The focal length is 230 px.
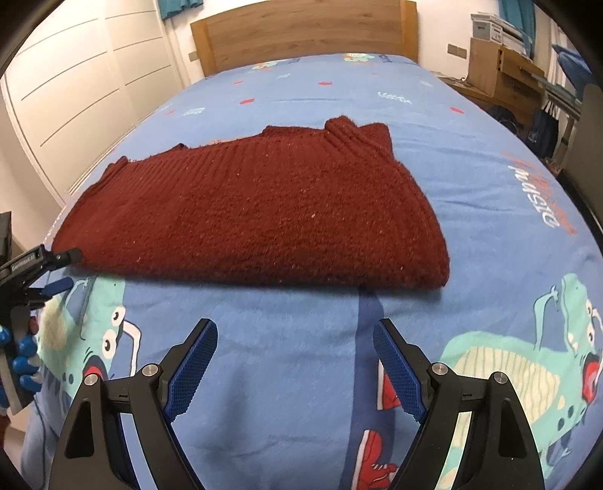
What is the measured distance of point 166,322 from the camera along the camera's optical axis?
7.10 inches

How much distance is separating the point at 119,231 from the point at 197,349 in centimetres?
22.9

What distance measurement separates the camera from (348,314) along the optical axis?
0.538ft

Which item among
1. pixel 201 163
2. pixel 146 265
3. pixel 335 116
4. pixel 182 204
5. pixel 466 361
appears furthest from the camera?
pixel 335 116

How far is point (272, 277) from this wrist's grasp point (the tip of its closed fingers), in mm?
51

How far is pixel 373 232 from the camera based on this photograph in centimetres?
16.6

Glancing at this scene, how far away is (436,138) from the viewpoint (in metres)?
0.31

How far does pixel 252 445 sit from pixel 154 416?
0.11 m

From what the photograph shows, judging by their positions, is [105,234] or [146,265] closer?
[146,265]

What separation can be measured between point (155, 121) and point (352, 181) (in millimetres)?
841

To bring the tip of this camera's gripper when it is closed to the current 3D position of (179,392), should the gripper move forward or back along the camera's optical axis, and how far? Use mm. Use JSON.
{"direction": "back", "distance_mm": 64}

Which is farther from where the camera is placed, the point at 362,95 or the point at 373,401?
the point at 362,95

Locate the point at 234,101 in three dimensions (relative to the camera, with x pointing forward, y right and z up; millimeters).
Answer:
(549, -185, 454)

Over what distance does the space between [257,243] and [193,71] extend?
2126mm

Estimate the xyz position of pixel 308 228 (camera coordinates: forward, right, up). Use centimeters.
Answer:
(17.2, 0.8, 2.2)

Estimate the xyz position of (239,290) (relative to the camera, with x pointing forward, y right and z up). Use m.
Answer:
(0.188, -0.048, -0.026)

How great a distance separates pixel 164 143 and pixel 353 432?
2.030 feet

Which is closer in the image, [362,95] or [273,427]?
[273,427]

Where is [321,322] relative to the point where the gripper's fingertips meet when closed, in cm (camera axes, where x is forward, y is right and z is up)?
(3.4, 1.5, -0.9)

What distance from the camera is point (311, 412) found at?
13.0cm

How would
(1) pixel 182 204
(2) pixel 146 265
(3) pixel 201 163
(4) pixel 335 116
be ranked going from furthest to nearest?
(4) pixel 335 116 → (3) pixel 201 163 → (1) pixel 182 204 → (2) pixel 146 265

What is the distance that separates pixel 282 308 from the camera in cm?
17.4

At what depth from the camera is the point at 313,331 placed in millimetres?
161

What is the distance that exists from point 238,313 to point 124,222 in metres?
0.19

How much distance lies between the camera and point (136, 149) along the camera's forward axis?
0.48 meters

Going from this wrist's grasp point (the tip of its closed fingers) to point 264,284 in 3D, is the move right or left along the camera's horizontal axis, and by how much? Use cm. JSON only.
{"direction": "left", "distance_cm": 2.8}

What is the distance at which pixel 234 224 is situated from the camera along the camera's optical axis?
19.2cm
